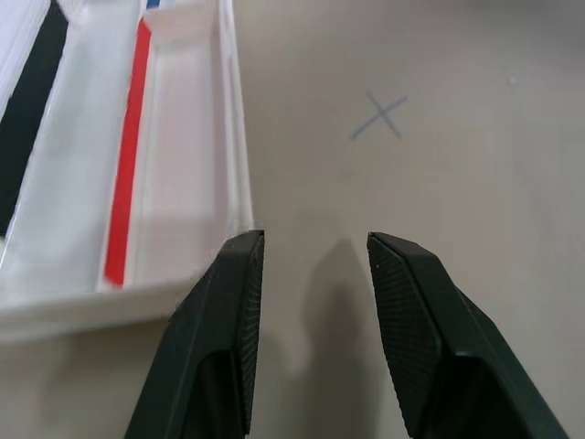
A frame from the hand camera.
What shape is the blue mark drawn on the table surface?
An X, or cross
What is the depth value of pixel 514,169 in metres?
0.141 metres
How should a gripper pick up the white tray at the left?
Grip one of its raised side walls gently and lift slowly, keeping it level.
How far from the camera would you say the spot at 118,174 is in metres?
0.134 metres
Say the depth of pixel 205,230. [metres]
0.128 metres
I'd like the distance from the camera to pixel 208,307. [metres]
0.065 metres
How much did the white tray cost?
Can't tell from the photo
